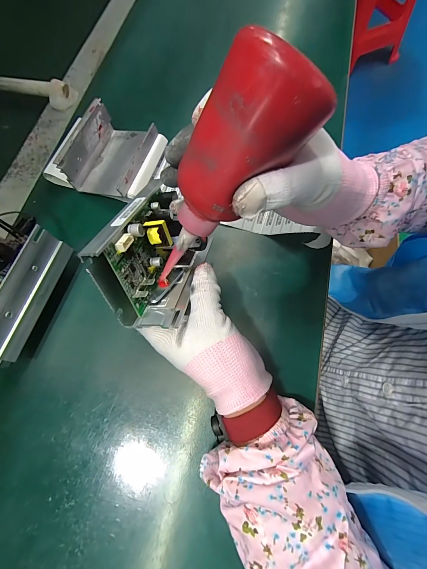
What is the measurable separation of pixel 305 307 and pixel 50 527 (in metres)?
0.318

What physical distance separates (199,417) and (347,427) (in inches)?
7.32

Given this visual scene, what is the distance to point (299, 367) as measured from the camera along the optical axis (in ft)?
0.951

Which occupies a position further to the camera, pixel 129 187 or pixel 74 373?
pixel 129 187

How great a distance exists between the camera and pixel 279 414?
8.86 inches

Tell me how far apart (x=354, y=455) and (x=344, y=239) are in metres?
0.240

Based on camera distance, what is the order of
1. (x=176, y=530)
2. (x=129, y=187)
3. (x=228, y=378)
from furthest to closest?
(x=129, y=187), (x=176, y=530), (x=228, y=378)

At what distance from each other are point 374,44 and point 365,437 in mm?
1909

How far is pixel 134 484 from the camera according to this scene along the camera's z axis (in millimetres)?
261

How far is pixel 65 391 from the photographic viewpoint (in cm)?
29.2

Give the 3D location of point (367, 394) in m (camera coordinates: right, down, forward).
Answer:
(0.163, 0.117, 0.300)

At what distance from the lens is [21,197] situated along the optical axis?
15.07 inches

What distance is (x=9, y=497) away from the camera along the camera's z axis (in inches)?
10.40

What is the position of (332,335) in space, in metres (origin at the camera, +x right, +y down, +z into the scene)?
(0.187, 0.079, 0.442)

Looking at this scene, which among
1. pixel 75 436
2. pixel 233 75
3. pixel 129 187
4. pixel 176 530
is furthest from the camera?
pixel 129 187

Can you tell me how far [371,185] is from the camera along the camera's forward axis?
22.3cm

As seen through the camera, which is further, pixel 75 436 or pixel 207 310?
pixel 75 436

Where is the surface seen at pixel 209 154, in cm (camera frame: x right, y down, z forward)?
(-0.2, -7.3, 15.8)

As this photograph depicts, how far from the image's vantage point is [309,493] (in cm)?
20.0

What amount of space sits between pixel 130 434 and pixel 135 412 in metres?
0.020

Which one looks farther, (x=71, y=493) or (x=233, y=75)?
(x=71, y=493)

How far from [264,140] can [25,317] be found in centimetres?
27.9

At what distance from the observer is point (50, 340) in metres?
0.310
